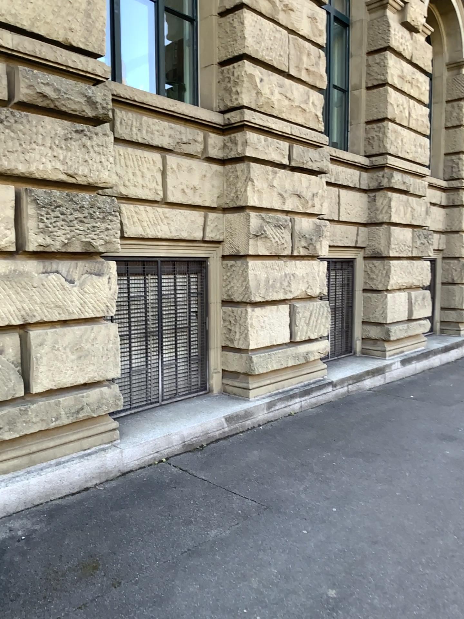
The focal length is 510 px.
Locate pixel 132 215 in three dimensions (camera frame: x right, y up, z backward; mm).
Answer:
(-884, 788, -4617)

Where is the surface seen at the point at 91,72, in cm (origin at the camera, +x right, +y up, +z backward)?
(-105, 174, -387)

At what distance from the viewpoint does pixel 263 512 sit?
3533 millimetres

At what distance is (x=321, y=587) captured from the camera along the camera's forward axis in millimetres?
2723

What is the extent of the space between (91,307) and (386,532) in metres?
2.62

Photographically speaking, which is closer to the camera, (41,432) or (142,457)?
(41,432)

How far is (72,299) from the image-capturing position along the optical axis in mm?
3838

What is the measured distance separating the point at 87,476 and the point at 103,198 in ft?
6.99

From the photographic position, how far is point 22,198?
358 centimetres

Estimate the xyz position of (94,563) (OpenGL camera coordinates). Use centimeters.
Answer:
(-77, -147, -290)

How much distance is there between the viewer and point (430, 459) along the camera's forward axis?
14.7 ft

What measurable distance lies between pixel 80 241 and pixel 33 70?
1222mm

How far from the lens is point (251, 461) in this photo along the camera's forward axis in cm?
441

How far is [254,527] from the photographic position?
3334 millimetres

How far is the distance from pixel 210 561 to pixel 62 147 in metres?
2.93

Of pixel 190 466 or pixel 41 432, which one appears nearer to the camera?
pixel 41 432

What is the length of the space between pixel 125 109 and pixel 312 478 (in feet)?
11.6

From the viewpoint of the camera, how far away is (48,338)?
3727 mm

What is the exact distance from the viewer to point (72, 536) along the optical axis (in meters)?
3.17

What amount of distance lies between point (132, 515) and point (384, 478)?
1.99 m
